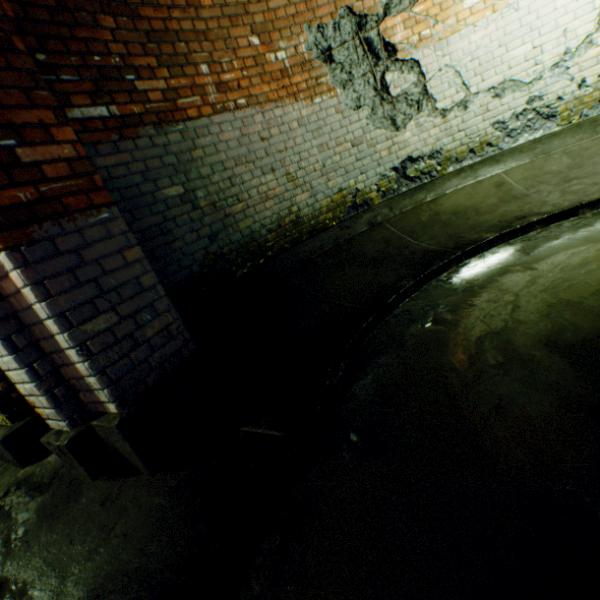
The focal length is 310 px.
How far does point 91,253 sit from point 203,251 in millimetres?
1457

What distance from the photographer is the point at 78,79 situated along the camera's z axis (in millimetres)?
2493

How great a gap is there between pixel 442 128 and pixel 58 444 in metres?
5.26

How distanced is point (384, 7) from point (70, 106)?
376 cm

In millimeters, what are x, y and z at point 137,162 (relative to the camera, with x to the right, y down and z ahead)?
(-1458, -1229, 2810)

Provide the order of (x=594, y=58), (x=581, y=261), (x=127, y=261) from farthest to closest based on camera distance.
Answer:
(x=594, y=58) > (x=581, y=261) > (x=127, y=261)

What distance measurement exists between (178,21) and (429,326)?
3678 mm

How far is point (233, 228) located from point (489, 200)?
3267 mm

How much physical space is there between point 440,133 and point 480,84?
70 centimetres

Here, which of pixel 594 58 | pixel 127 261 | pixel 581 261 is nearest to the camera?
pixel 127 261

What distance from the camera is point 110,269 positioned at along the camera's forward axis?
6.20ft

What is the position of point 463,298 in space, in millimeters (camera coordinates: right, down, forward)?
(1366, -14, 2638)

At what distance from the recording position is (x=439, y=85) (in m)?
4.17

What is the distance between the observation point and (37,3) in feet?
7.47

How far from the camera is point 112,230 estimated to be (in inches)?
76.3

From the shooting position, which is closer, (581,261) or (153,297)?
(153,297)

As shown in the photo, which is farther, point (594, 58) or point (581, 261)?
point (594, 58)

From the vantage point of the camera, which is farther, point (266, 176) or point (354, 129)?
point (354, 129)

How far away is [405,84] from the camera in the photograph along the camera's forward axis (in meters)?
4.16

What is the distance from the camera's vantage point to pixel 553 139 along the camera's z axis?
411cm

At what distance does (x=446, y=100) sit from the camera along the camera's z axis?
424 cm

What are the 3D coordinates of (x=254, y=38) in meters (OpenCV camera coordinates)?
(-0.51, -2.93, 3.53)

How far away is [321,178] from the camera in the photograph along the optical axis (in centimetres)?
420
